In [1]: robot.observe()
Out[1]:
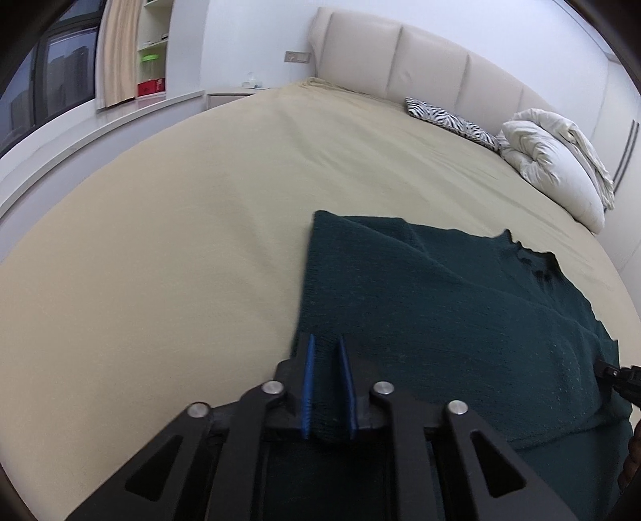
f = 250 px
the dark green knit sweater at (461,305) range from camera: 15.4 centimeters
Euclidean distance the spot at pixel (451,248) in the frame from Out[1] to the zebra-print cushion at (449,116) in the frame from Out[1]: 130.5 centimeters
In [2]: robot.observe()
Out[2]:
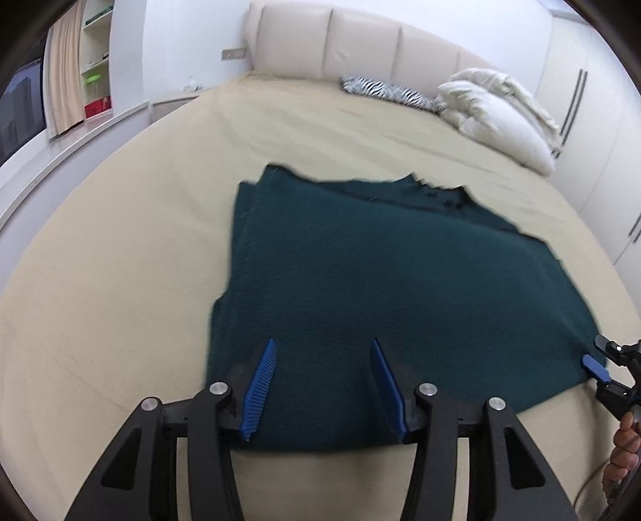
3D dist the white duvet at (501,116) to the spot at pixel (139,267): 128.0 centimeters
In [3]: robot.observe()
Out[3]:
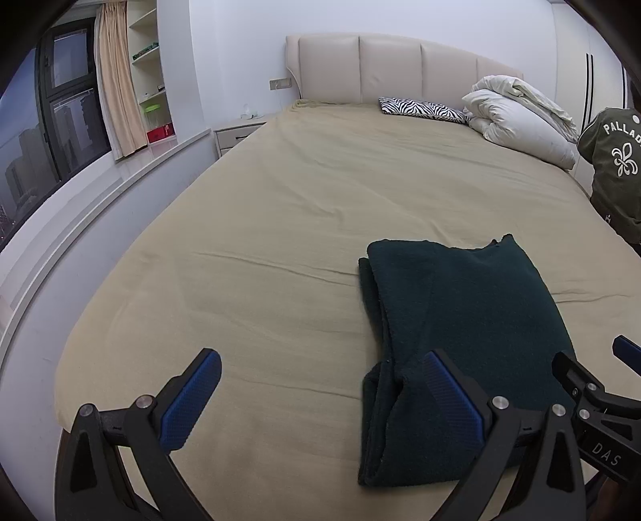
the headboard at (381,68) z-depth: 126.0 centimeters
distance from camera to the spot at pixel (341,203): 43.5 centimeters
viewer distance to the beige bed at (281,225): 39.1 centimeters
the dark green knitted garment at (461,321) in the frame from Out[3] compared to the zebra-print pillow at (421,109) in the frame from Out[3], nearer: The dark green knitted garment
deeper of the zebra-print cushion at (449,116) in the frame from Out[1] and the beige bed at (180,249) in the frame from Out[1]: The zebra-print cushion
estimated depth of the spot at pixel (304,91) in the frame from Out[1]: 83.6 centimeters
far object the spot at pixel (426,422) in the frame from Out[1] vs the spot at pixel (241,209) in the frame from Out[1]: The spot at pixel (241,209) in the frame from Out[1]
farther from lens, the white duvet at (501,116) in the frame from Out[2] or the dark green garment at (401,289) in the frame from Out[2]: The white duvet
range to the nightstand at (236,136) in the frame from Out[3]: 152.8 centimeters
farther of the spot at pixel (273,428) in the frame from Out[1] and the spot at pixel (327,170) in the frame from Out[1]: The spot at pixel (327,170) in the frame from Out[1]
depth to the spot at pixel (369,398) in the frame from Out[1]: 7.7 centimeters
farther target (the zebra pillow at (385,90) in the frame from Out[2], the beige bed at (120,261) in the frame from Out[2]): The zebra pillow
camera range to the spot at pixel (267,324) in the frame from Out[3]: 25.5 centimeters
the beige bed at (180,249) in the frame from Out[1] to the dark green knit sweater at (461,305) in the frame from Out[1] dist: 21.2 centimeters
